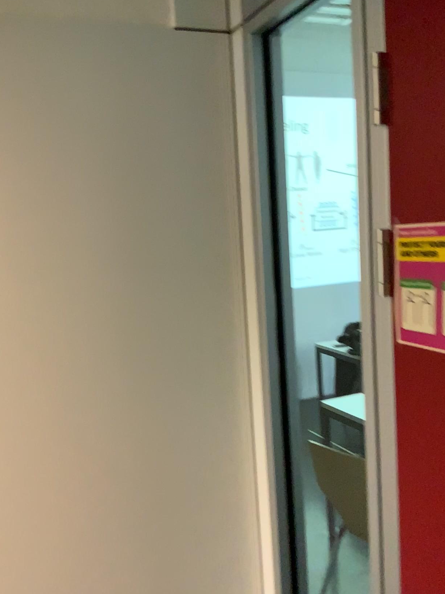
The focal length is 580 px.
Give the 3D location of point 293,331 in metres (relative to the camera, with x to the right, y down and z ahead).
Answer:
(0.19, 0.09, 1.57)

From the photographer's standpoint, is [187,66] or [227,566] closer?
[187,66]

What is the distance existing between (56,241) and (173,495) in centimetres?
74

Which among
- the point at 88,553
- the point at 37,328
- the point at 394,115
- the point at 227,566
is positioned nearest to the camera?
the point at 394,115

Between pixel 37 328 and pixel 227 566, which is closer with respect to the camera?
pixel 37 328

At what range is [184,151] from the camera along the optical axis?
149 centimetres

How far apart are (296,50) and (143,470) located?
1.22 metres

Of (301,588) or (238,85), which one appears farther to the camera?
(301,588)

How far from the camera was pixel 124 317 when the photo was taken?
1.46m

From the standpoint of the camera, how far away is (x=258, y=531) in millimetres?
1668

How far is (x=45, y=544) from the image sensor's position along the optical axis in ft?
4.67

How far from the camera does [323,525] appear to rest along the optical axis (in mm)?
1703

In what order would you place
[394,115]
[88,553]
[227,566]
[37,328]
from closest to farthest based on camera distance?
[394,115] → [37,328] → [88,553] → [227,566]

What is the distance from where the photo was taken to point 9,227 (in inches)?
52.6

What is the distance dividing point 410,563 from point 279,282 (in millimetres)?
726

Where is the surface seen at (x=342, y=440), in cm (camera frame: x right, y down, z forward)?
(35, 42, 170)

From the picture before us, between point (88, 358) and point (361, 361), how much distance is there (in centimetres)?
67

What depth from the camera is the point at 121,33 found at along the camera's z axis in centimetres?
141

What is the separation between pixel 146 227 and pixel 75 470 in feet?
2.08

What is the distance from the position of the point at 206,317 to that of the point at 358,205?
0.59 meters

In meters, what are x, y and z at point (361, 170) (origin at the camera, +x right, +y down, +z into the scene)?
(0.26, -0.23, 1.08)

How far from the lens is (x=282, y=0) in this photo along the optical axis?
1.30 meters

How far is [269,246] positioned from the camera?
5.01 feet
